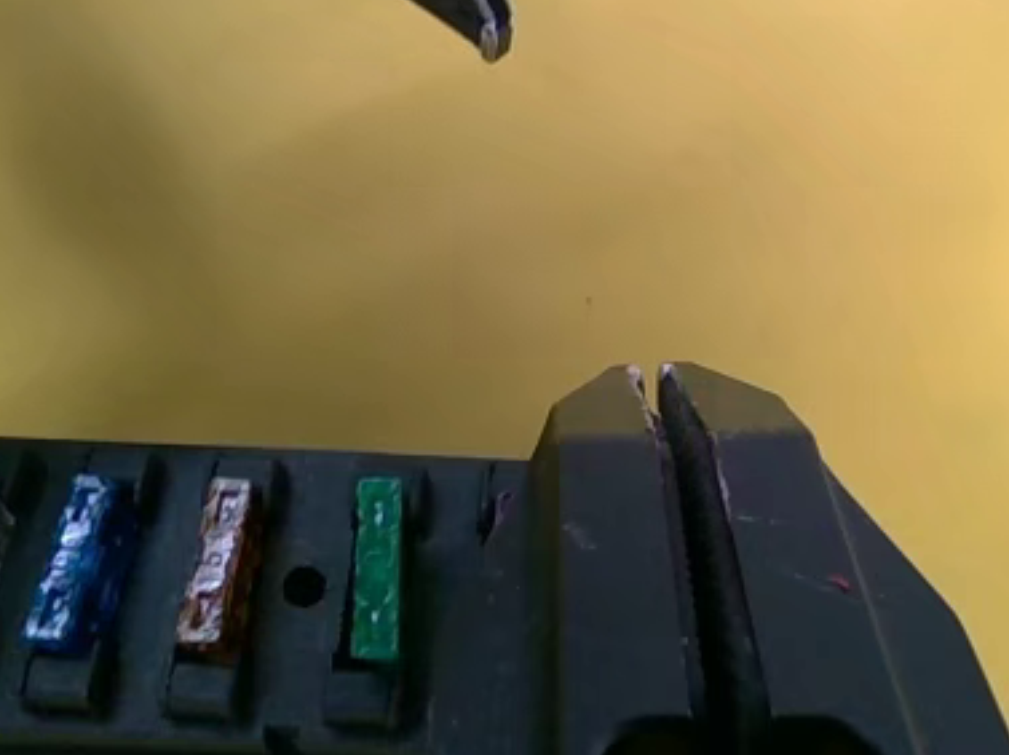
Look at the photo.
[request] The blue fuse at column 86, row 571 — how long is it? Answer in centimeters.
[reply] 2.0 centimeters
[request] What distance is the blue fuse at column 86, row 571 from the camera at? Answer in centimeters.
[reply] 11.9 centimeters
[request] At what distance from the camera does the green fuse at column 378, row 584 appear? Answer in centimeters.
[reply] 12.2 centimeters
